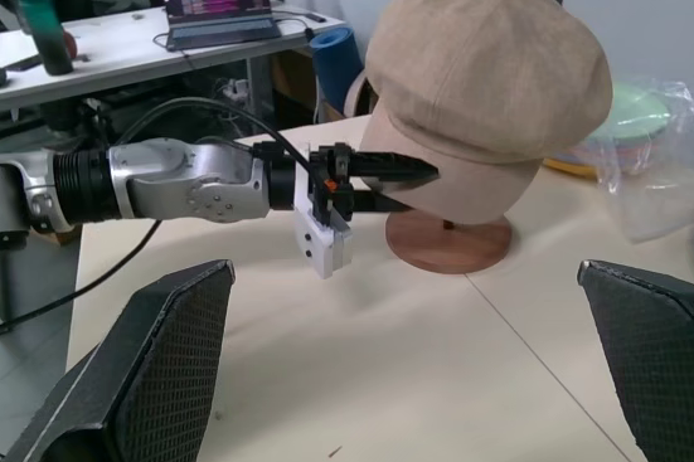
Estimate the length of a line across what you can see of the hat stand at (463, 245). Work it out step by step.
Actual span ≈ 13.3 cm
Edges: (385, 238), (508, 249)
Apparent span = √((508 − 385)² + (249 − 238)²) = 123 px
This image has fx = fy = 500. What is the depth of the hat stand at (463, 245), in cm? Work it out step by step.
Depth = focal length × actual span ÷ apparent span = 500 × 13.3 ÷ 123 = 54.1 cm
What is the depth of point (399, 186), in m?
0.435
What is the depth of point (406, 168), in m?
0.412
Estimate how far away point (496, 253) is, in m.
0.533
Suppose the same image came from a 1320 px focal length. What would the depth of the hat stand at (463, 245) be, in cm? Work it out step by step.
Depth = focal length × actual span ÷ apparent span = 1320 × 13.3 ÷ 123 = 142.7 cm
